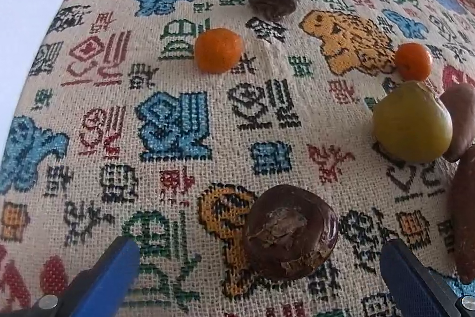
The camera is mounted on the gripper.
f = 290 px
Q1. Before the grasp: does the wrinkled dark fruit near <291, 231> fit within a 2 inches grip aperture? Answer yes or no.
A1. Yes

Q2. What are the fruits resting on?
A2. They are resting on a beige woven cloth with colourful symbols and animal-like figures.

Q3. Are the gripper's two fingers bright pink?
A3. No, the gripper's fingers are blue and dark grey.

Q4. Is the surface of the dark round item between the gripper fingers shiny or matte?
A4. Shiny

